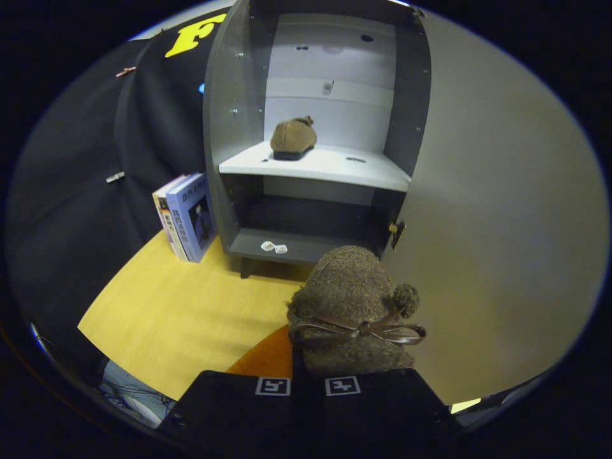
Kindly provide the distance between the yellow worktop at pixel column 184, row 312 and the orange mat at pixel column 267, row 360. Measure in metres. Just the number. Answer: 0.433
So how far away from us is the orange mat at pixel column 267, row 360 in this picture? Measure in metres. Just the number. Answer: 0.087
Camera-wise, the yellow worktop at pixel column 184, row 312 or the spot at column 363, row 108, which is closer? Answer: yellow worktop at pixel column 184, row 312
